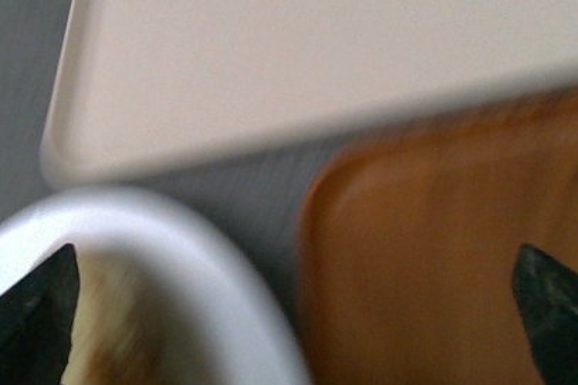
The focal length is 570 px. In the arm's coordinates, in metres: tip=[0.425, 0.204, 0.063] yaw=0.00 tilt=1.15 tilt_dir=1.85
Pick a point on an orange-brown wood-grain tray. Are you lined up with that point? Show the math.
Orange-brown wood-grain tray: at (416, 220)
Going straight down, the gripper lands at: (431, 350)
Error right in the image ≈ 0.002 m
Error up in the image ≈ 0.041 m
Image right, in the arm's axes = (cos(yaw), sin(yaw)) = (cos(0.00), sin(0.00)) = (1.000, 0.000)
Image up, in the arm's axes = (-sin(yaw), cos(yaw)) = (0.000, 1.000)
Move = error right * image right + error up * image up = 0.002 * (1.000, 0.000) + 0.041 * (0.000, 1.000) = (0.002, 0.041) m
New position = tip + move = (0.425, 0.204) + (0.002, 0.041) = (0.427, 0.245) m
Distance to move = sqrt(0.002^2 + 0.041^2) = 0.041 m
Lined up (within 0.02 m)? 0.041 >= 0.02, so no
